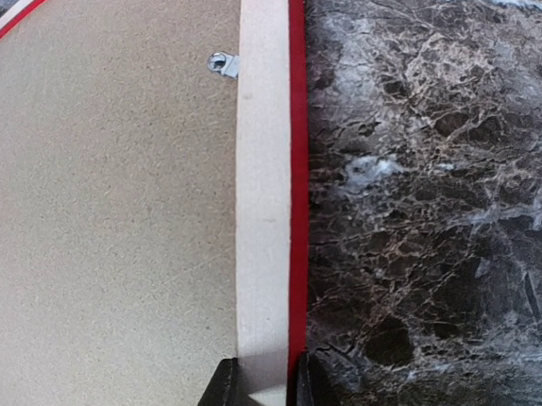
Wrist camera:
the surface at column 304, row 342 camera range ... 91 millimetres
estimated depth of the surface at column 129, row 396 ... 117 millimetres
the surface at column 205, row 245 depth ... 106 millimetres
